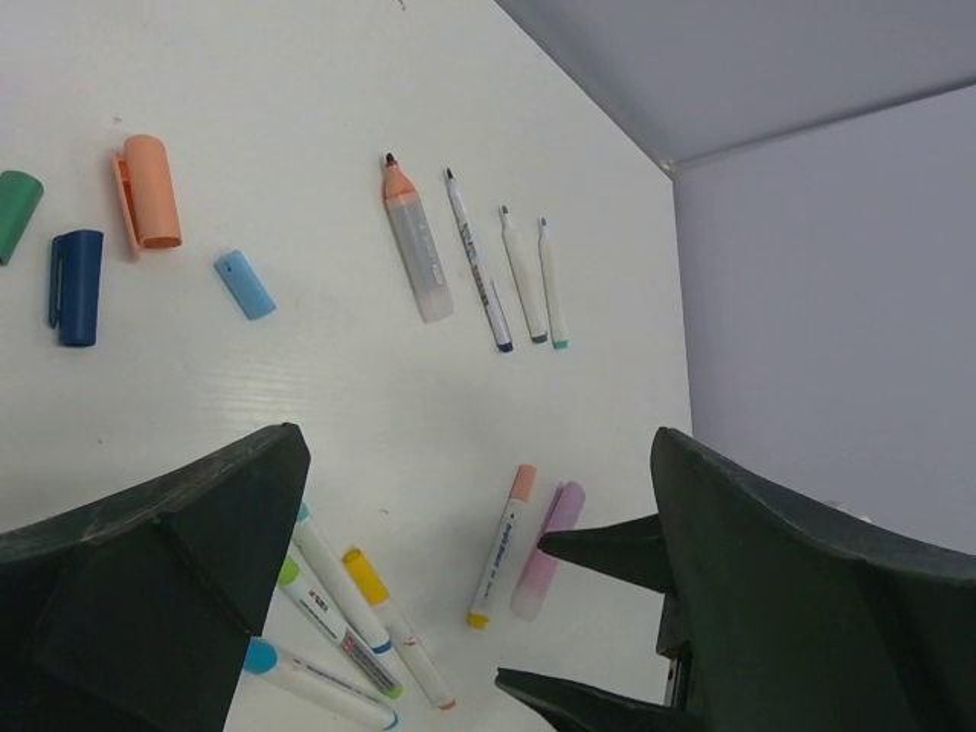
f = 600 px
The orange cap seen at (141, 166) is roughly 18 millimetres across.
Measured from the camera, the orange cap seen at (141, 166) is 220 millimetres away.
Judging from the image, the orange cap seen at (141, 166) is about 41 millimetres long.
